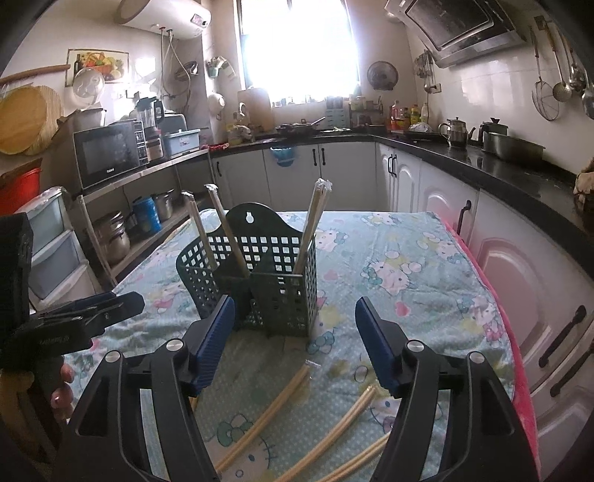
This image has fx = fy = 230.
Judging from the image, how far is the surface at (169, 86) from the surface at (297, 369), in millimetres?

Around 2203 mm

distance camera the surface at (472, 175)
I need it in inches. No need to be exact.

Around 15 in

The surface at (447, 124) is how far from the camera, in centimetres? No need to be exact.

Around 76 cm

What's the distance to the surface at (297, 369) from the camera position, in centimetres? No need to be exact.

Around 24 cm

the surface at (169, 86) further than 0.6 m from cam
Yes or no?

Yes

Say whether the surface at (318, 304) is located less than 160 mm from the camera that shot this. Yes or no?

No

